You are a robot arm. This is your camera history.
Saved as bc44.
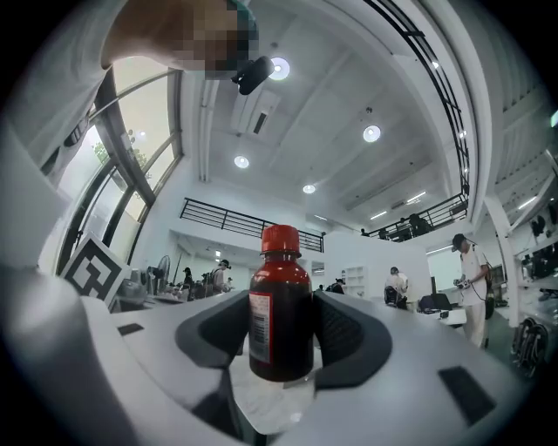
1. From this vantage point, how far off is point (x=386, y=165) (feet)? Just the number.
15.1
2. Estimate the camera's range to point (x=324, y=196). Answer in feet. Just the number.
23.5
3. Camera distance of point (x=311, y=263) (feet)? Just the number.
18.2
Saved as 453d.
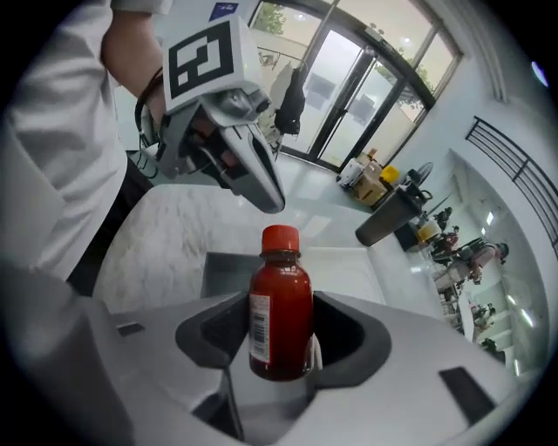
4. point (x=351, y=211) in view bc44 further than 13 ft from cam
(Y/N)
Y
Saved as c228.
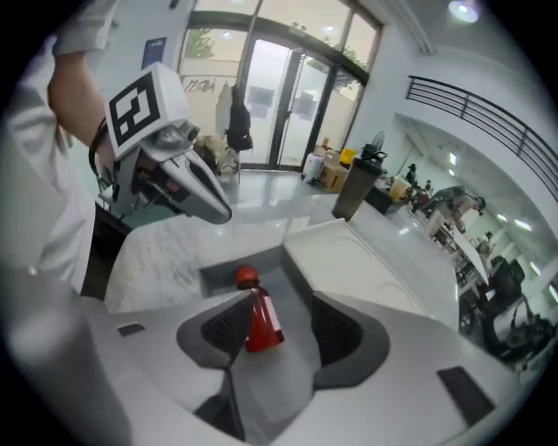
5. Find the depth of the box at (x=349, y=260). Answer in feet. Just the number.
0.6
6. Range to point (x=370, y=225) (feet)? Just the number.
1.4
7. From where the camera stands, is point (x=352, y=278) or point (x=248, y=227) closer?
point (x=352, y=278)
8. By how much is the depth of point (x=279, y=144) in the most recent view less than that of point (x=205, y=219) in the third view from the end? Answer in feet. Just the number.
6.4
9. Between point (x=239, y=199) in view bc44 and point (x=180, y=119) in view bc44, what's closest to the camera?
point (x=180, y=119) in view bc44
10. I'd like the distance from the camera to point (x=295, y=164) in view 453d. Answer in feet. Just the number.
7.8
